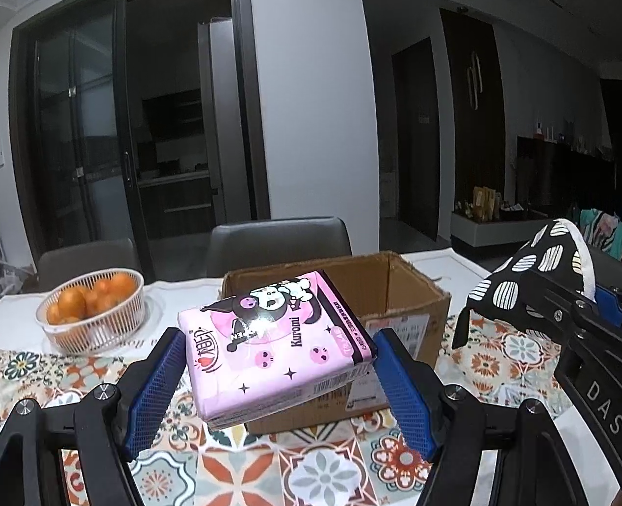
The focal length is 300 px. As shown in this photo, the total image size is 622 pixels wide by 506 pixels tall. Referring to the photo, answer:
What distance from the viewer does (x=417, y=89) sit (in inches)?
107.12

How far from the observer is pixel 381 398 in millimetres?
317

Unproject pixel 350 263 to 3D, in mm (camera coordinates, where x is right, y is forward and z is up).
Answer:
(53, 403, -14)

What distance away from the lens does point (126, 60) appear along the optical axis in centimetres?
115.9

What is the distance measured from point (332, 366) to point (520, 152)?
10.236ft

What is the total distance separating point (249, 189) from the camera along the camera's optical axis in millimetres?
1520

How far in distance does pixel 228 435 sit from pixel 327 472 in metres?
0.124

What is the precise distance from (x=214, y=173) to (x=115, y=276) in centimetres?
121.1

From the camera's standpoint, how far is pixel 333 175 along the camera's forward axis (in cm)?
148.3

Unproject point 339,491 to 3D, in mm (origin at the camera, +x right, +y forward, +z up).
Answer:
(35, 230, -234)

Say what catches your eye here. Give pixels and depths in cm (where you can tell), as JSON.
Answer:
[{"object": "pink Kuromi tissue pack", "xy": [277, 341], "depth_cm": 10.8}, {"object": "open cardboard box", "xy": [405, 306]}]

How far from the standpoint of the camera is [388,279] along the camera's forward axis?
1.390 feet

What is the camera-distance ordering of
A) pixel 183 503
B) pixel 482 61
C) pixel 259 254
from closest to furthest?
pixel 183 503, pixel 259 254, pixel 482 61

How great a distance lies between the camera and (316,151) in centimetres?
142.7

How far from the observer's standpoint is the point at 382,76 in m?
3.137

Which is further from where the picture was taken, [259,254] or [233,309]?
[259,254]

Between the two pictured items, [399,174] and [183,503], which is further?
[399,174]

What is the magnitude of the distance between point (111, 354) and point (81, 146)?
1.489m
